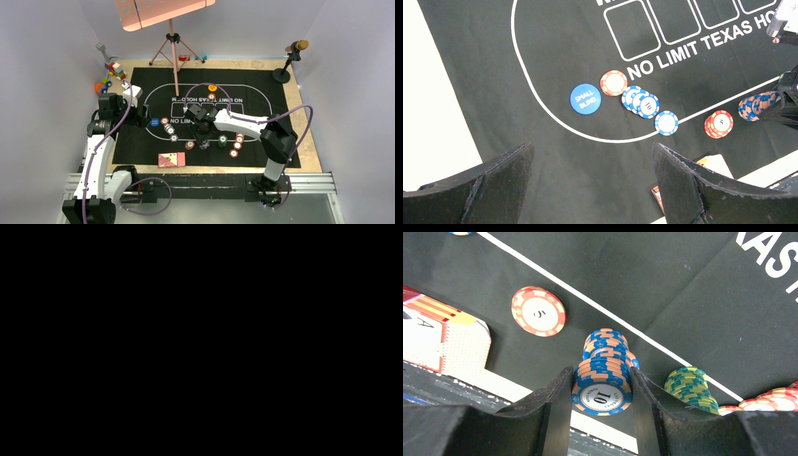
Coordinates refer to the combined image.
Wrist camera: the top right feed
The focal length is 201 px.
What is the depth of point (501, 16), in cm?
31.3
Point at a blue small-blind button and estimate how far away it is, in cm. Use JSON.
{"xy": [585, 99], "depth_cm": 31.5}
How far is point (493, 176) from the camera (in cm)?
9.1
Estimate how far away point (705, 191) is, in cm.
7.4
